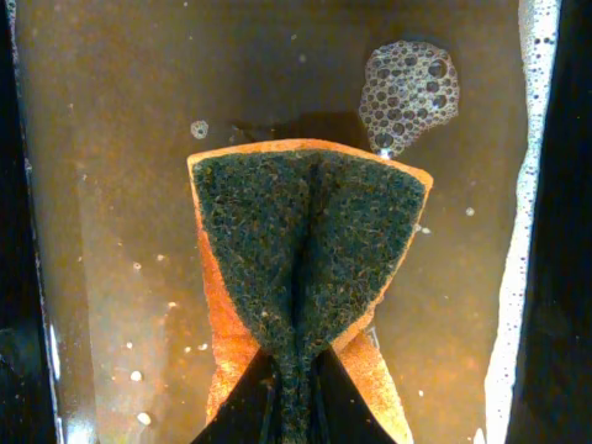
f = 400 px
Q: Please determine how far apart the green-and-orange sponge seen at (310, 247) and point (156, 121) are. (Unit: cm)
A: About 8 cm
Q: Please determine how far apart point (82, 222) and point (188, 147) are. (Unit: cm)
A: About 5 cm
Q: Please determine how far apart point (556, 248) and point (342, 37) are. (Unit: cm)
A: About 9 cm
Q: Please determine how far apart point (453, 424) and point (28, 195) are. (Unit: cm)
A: About 18 cm
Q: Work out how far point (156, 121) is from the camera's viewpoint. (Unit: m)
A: About 0.13 m
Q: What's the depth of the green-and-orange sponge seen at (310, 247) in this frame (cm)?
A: About 9 cm
